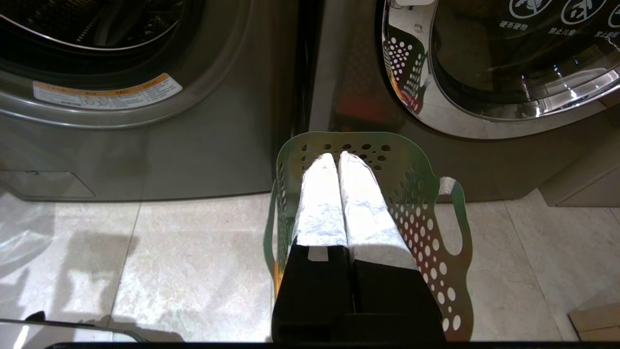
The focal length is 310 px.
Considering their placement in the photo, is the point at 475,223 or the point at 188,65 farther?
the point at 475,223

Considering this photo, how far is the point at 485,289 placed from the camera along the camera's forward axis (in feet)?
2.538

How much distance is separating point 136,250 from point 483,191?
0.891 metres

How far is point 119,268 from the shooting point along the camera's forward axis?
0.707m

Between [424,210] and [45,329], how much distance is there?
59.9cm

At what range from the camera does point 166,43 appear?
493 mm

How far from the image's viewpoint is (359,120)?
60.0cm

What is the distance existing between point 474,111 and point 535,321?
56.0cm

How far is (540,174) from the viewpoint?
792 millimetres

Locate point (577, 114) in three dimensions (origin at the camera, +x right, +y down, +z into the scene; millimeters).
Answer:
(493, -110, 574)

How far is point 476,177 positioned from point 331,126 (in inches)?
16.49

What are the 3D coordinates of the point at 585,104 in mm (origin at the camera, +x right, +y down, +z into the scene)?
(487, -123, 552)

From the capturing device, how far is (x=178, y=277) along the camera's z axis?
0.708 m

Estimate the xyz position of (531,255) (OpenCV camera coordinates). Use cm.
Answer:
(59.3, 21.9, 83.6)

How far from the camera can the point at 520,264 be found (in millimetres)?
820

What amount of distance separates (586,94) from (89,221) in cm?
107.3

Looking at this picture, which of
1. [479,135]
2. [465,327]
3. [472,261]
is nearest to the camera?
[465,327]

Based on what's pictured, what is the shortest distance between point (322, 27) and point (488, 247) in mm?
719

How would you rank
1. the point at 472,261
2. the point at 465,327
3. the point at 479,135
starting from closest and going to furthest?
the point at 465,327
the point at 479,135
the point at 472,261

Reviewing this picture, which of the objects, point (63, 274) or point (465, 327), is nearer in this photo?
point (465, 327)

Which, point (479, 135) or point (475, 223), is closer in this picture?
point (479, 135)

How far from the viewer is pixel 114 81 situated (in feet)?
1.750

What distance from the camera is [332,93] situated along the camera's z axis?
55.2 cm
